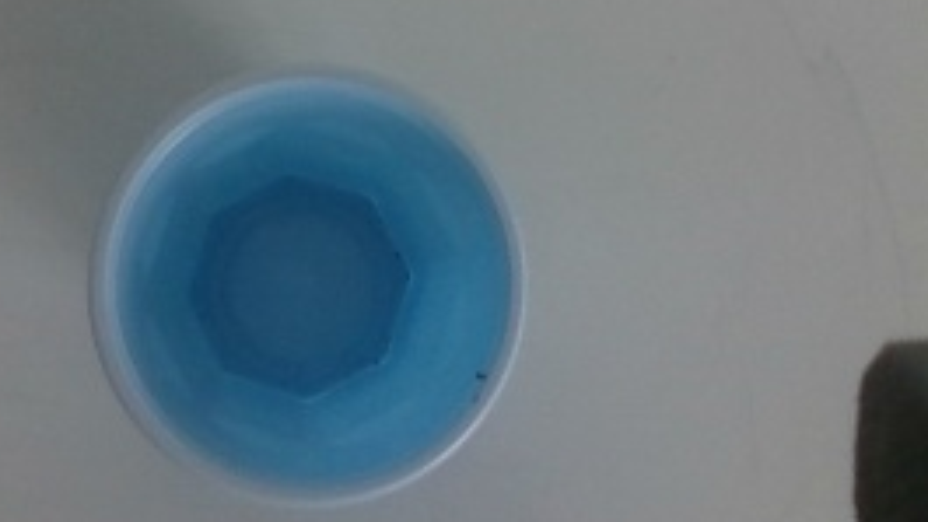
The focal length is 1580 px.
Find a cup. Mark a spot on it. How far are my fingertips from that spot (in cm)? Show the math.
Where the fingertips would meet: pixel (388, 484), depth ≈ 11.9 cm
Cup: pixel (306, 285), depth ≈ 34.0 cm
Ahead = object depth - fingertip depth = 34.0 - 11.9 = 22.1 cm
Right of the fingertips ≈ -1.0 cm
Down from the fingertips ≈ 1.5 cm
Straight-line distance = √(ahead² + right² + down²) = √(22.1² + (-1.0)² + 1.5²) = 22.2 cm
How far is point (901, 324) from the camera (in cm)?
34.4
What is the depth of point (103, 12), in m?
0.346
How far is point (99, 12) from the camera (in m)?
0.346
